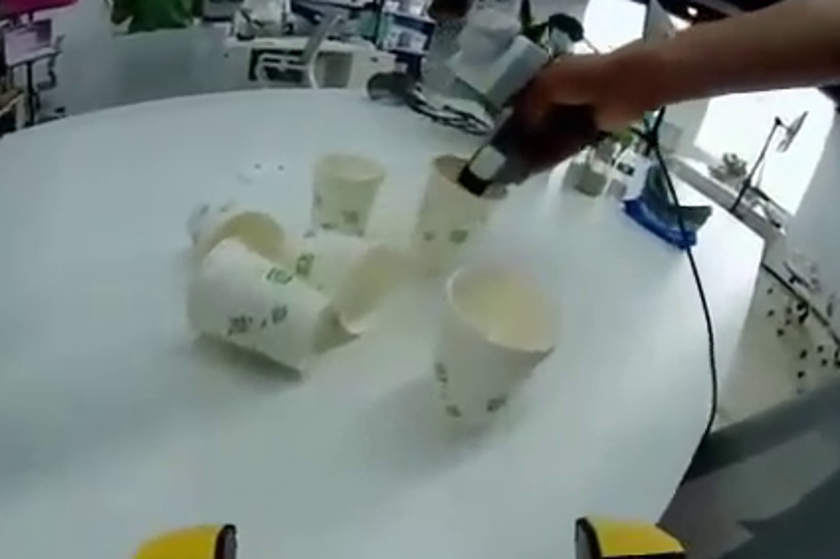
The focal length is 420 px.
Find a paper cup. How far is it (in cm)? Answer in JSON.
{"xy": [512, 304], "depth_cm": 25.7}
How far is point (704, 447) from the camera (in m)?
0.35
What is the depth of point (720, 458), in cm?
32.3
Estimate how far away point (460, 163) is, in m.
0.37
